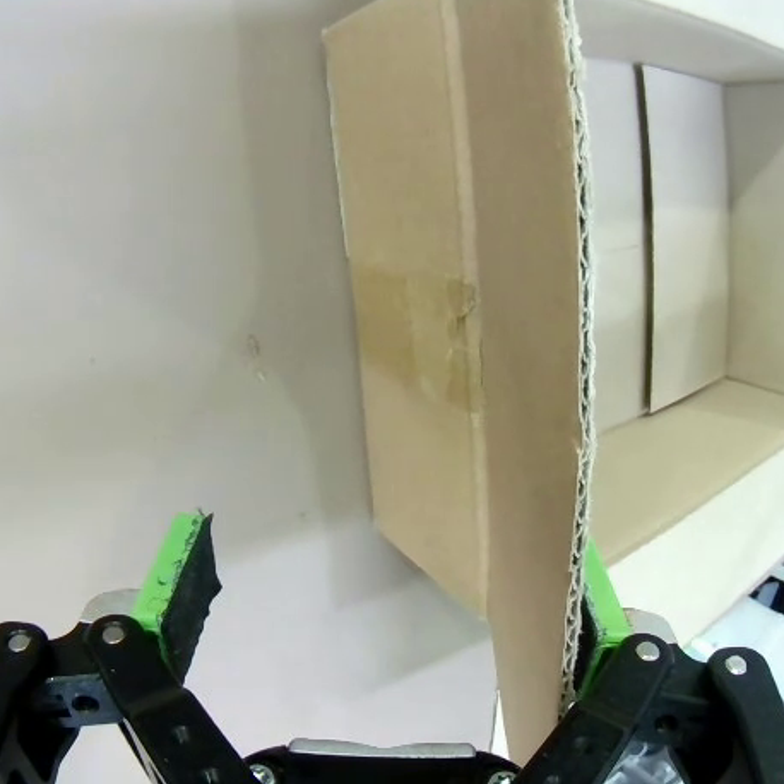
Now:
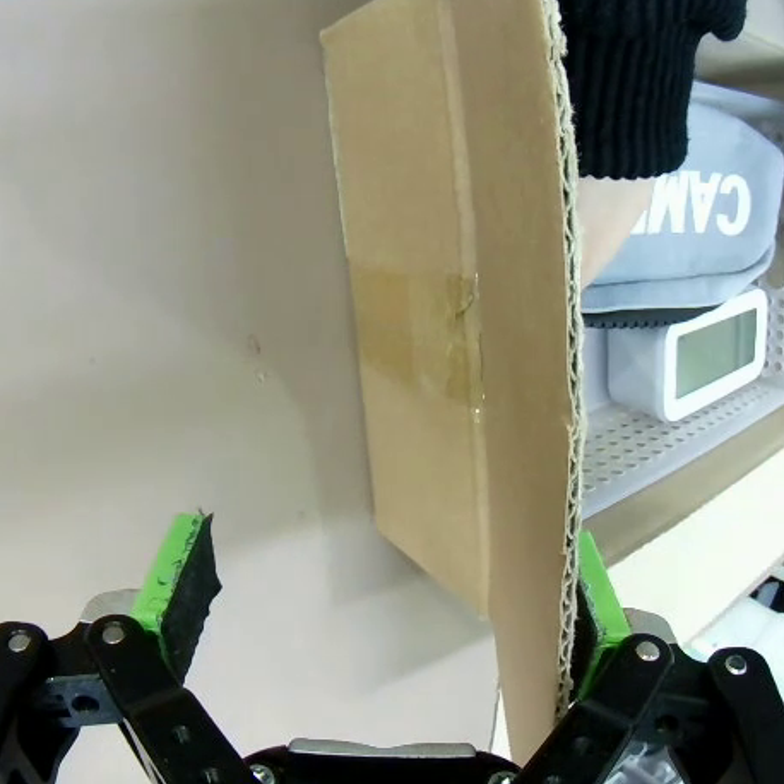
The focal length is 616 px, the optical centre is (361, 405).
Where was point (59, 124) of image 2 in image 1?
[58, 124]
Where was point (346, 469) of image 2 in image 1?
[346, 471]
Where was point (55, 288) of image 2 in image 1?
[54, 289]
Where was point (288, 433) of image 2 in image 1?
[288, 435]
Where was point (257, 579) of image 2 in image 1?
[257, 581]
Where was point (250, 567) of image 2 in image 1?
[251, 568]
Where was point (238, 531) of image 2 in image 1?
[239, 533]
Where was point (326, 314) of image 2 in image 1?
[326, 315]
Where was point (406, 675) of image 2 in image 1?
[406, 676]
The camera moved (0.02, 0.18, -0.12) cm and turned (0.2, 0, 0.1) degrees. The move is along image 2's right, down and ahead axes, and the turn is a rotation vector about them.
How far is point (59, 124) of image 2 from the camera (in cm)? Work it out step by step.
Same point in image 1: (58, 124)
Lens distortion: too large to triangulate
Depth ≈ 22.4 cm
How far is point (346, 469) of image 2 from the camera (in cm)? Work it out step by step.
Same point in image 1: (346, 471)
Lens distortion: small
With the camera's turn undone = (346, 471) rotated by (-0.2, 0, -0.1) degrees = (346, 473)
Disparity in y = 473 − 469 = 4 px, too small to triangulate
Depth ≈ 32.4 cm
